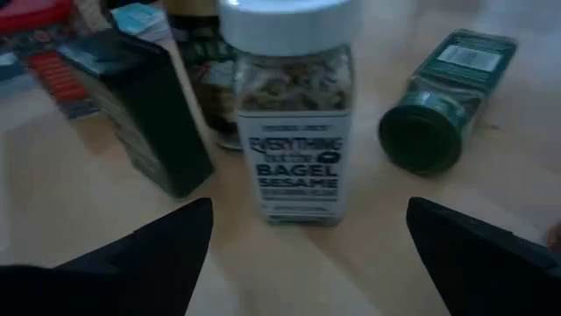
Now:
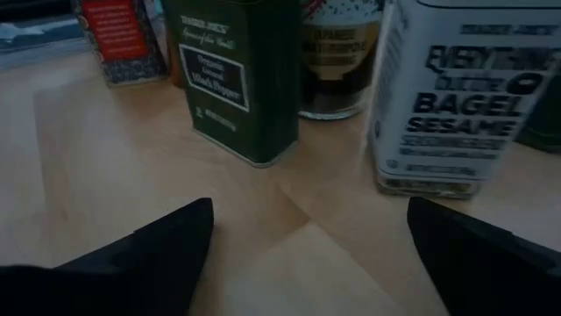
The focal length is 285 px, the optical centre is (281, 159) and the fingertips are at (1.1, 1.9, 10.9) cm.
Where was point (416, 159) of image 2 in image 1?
[278, 202]
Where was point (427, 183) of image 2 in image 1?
[297, 217]
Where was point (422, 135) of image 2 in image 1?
[273, 188]
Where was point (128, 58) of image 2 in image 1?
[79, 97]
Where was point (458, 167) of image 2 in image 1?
[312, 207]
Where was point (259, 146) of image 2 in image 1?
[176, 187]
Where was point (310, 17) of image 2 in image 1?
[204, 79]
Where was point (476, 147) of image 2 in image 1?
[318, 194]
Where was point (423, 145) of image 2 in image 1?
[277, 194]
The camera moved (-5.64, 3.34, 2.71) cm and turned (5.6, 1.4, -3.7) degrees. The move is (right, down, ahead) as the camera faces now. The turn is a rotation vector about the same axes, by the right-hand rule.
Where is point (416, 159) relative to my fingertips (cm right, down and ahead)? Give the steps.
Match in image 1: (278, 202)
Lens distortion: small
Corrected for the turn = (278, 202) rotated by (-5.6, -1.4, 3.7) degrees = (267, 231)
Disparity in x = 267 - 416 = -149 px
Pixels from centre = 267 - 281 = -14 px
Depth = (focal length × move right - pixels from centre × move ahead) / disparity = (285 × (-5.64) - (-14) × 2.71) / (-149) = (-1607.4 - (-37.94)) / (-149) = -1569.46 / (-149) = 10.5 cm
Right of the camera = (x - centre x) × depth / focal length = (416 - 281) × 10.5 / 285 = 5.0 cm
Down from the camera = (y - centre y) × depth / focal length = (159 - 159) × 10.5 / 285 = 0.0 cm
Offset = (right, down, depth) - fingertips = (5.0, 0.0, 10.5) - (1.1, 1.9, 10.9) = (3.9, -1.9, -0.4) cm
Would the fingertips close on that exact spot? no
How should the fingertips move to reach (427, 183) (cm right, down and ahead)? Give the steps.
Match in image 1: (297, 217)
Lens distortion: small
Corrected for the turn = (297, 217) rotated by (-5.6, -1.4, 3.7) degrees = (286, 247)
Disparity in x = 286 - 427 = -141 px
Pixels from centre = 286 - 281 = 5 px
Depth = (focal length × move right - pixels from centre × move ahead) / disparity = (285 × (-5.64) - 5 × 2.71) / (-141) = (-1607.4 - 13.55) / (-141) = -1620.95 / (-141) = 11.5 cm
Right of the camera = (x - centre x) × depth / focal length = (427 - 281) × 11.5 / 285 = 5.9 cm
Down from the camera = (y - centre y) × depth / focal length = (183 - 159) × 11.5 / 285 = 1.0 cm
Offset = (right, down, depth) - fingertips = (5.9, 1.0, 11.5) - (1.1, 1.9, 10.9) = (4.8, -0.9, 0.6) cm
Would the fingertips close on that exact spot? maybe
